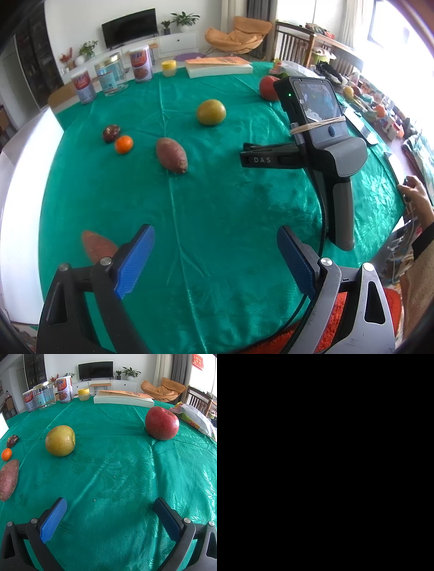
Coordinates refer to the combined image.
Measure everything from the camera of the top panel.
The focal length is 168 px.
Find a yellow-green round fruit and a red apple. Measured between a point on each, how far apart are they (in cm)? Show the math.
Yellow-green round fruit: pixel (211, 112), depth ≈ 27.9 cm
Red apple: pixel (267, 88), depth ≈ 33.7 cm
Gap across the image ≈ 15.9 cm
Depth gap = 33.7 - 27.9 = 5.8 cm
Straight-line distance = √(gap across the image² + depth gap²) = √(15.9² + 5.8²) = 16.9 cm
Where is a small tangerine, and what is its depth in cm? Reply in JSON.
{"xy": [123, 145], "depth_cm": 25.7}
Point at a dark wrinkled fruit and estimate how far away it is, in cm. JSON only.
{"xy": [111, 132], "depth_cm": 27.9}
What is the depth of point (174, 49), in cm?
201.9
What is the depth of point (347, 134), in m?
0.153
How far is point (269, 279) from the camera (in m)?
0.166
